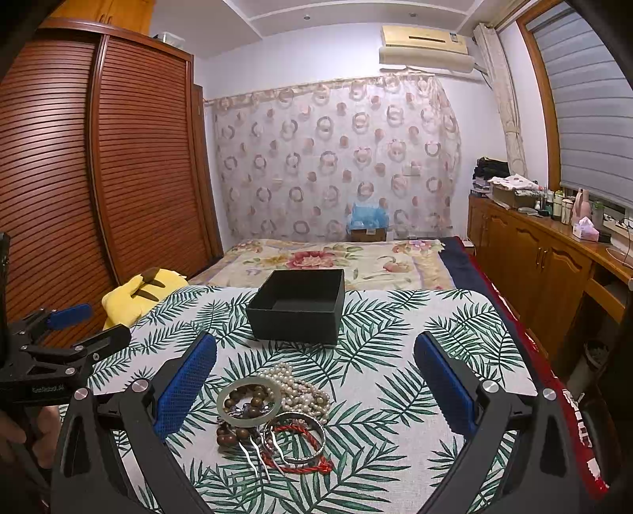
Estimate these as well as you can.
<question>Which is nearest the camera out of the surface at <522, 283> and the surface at <411, 298>?</question>
<answer>surface at <411, 298></answer>
<question>Give me the depth of the surface at <410, 125>. Measure in cm. A rough figure will do. Number only.</question>
<answer>176</answer>
<question>How far into the scene is the surface at <369, 295>, counting from the camera (cm)? A rough figure will do. Number only.</question>
<answer>43</answer>
<question>For the log: distance between the surface at <410, 125> and the surface at <226, 342> (cm)? A rough figure will do. Number only.</question>
<answer>218</answer>
<question>Guess how far the surface at <164, 342> is from the lens. Measure in cm. A rough figure will do. Number only.</question>
<answer>35</answer>
<question>Please tell me the depth of the surface at <226, 342> as seen from the camera. Measure in cm. A rough figure will do. Number only.</question>
<answer>35</answer>
<question>What's the distance to the surface at <134, 348> from the camera position (cm)? A rough figure will do. Number only.</question>
<answer>33</answer>
